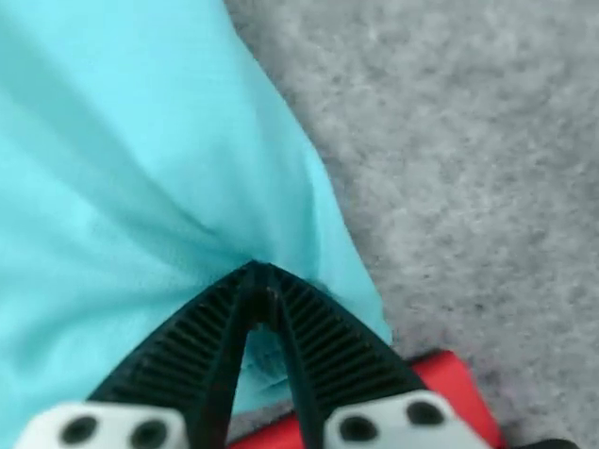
farther from camera (pixel (101, 362) vs pixel (194, 372)) = pixel (101, 362)
farther from camera (pixel (191, 404) vs pixel (209, 275)) = pixel (209, 275)
farther from camera (pixel (282, 314) vs pixel (342, 433)) = pixel (282, 314)
pixel (126, 369) camera depth (centimetres) = 8.9
Euclidean distance pixel (191, 404) to pixel (126, 369) (centimetres) = 1.8
